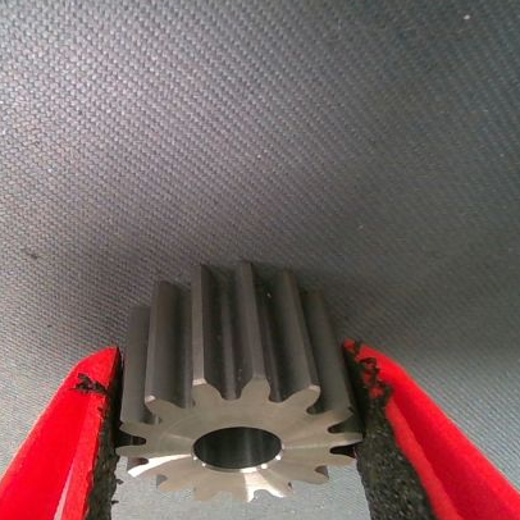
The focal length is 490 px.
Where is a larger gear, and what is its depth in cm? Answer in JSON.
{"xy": [236, 406], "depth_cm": 7.4}
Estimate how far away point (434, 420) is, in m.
0.067
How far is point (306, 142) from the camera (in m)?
0.075
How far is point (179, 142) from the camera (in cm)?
7.5
